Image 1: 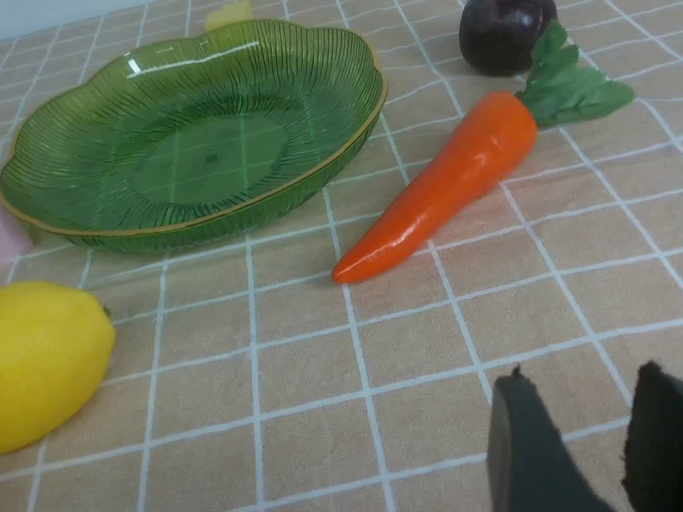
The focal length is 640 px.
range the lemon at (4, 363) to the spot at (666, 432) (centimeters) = 24
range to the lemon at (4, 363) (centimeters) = 25
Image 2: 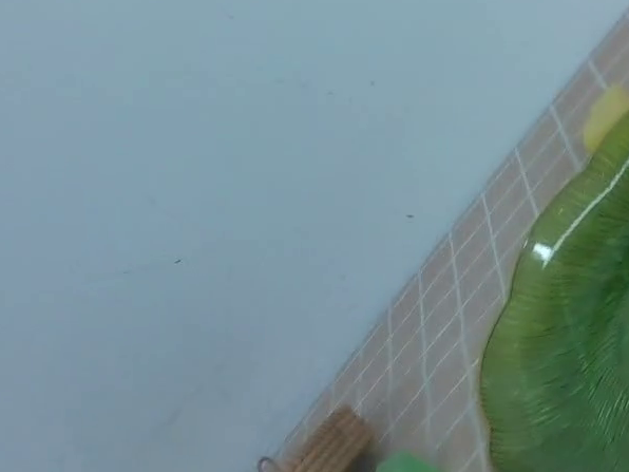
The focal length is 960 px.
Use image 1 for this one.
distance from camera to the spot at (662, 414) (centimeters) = 10
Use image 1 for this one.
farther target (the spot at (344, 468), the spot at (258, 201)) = spot at (258, 201)
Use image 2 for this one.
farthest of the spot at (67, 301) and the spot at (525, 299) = spot at (67, 301)
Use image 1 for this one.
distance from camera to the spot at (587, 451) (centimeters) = 24
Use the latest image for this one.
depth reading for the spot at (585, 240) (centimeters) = 54
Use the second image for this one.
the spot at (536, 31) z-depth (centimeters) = 76
